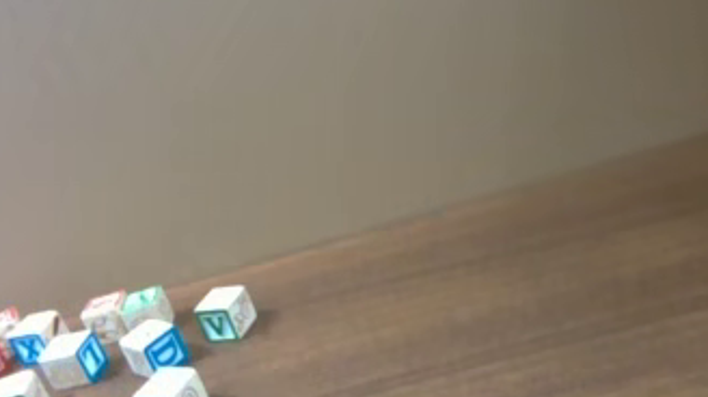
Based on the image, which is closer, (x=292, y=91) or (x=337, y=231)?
(x=292, y=91)

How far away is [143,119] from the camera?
2.005 feet

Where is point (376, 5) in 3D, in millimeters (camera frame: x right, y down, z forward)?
(20, -158, 577)

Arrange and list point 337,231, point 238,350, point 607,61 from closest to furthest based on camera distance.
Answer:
point 238,350, point 607,61, point 337,231

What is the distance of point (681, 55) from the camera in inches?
23.29

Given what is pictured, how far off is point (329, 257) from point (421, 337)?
173 millimetres

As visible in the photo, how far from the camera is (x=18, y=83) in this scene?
23.57 inches

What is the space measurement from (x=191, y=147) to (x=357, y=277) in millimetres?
184

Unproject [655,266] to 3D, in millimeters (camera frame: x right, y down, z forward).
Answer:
(204, 46, 452)

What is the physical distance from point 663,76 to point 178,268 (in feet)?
1.552

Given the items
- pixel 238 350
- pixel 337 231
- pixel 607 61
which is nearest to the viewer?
pixel 238 350

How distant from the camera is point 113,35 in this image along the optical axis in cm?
58.6

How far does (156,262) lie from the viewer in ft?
2.162

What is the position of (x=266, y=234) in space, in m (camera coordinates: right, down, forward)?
(-0.077, 0.032, 0.651)

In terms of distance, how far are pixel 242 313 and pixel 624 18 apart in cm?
40.0

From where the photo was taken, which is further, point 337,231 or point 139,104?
point 337,231

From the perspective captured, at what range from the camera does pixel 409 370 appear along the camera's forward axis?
0.436 metres

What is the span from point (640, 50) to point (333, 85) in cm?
27.0

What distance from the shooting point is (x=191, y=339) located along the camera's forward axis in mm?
557

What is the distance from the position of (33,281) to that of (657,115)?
0.583 meters

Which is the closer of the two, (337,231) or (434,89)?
(434,89)

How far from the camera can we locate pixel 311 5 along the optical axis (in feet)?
1.893

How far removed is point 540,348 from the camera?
0.414 metres
